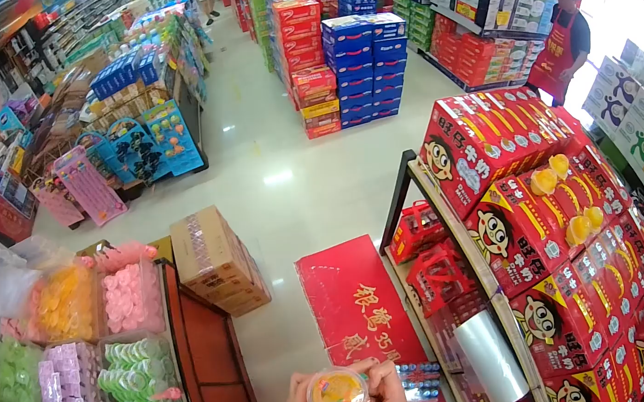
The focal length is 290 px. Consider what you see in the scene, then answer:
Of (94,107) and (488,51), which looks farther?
(488,51)

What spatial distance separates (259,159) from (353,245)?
0.937 meters

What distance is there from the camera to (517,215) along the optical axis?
570mm

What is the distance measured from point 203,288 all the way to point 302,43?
64.90 inches

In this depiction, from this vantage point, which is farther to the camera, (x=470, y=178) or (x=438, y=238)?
(x=438, y=238)

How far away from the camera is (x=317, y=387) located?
276mm

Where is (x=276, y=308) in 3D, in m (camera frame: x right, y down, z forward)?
(-0.254, 0.599, 1.500)

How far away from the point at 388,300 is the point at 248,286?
76.9cm

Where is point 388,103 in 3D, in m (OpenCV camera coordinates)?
(0.533, -0.788, 2.151)

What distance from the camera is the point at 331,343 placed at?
1353 millimetres

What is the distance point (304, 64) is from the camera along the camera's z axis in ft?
6.216

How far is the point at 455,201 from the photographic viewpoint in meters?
0.797

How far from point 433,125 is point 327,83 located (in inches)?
49.06

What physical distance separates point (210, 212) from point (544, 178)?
1222 mm

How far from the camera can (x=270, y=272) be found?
5.423 feet

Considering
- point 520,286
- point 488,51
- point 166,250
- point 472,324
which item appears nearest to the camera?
point 520,286

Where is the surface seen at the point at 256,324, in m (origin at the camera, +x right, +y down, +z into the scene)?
(-0.360, 0.676, 1.428)

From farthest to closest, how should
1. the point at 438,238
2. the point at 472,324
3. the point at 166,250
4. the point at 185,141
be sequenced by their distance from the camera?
the point at 185,141, the point at 438,238, the point at 166,250, the point at 472,324

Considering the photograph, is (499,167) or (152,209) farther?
(152,209)

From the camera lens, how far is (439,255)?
110.1 cm

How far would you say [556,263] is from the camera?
0.492m

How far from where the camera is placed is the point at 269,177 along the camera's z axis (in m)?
1.923

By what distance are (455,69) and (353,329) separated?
8.728 feet
